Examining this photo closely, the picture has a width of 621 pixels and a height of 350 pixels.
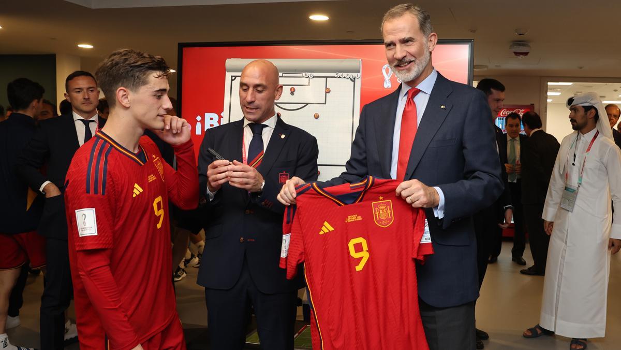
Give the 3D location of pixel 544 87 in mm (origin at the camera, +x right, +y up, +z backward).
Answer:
(4690, 1755, -11211)

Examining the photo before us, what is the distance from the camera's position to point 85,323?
6.91ft

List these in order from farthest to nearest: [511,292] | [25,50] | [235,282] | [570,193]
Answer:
[25,50] → [511,292] → [570,193] → [235,282]

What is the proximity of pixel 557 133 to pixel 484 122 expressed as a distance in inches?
815

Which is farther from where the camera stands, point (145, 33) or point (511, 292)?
point (145, 33)

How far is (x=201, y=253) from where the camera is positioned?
275 inches

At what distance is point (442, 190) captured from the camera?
75.5 inches

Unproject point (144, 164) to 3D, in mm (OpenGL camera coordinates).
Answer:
(-613, 38, -2059)

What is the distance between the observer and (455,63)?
3598mm

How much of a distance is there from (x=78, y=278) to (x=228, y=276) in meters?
0.63

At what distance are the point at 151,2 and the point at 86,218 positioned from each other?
457 cm

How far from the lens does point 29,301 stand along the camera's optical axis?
5320 mm

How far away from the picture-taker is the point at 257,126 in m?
2.61

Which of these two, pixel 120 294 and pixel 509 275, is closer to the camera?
pixel 120 294

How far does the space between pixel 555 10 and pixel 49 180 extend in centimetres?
509

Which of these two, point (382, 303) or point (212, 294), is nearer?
point (382, 303)

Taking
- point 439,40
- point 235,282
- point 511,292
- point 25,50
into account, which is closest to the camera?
point 235,282

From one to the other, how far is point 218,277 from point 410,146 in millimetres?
1018

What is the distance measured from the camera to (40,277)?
6.40m

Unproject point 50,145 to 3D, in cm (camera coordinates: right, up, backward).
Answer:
(-164, 18, -353)

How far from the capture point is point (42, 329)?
3.52 m

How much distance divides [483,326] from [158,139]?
3.10m

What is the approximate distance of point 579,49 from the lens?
8.13 m
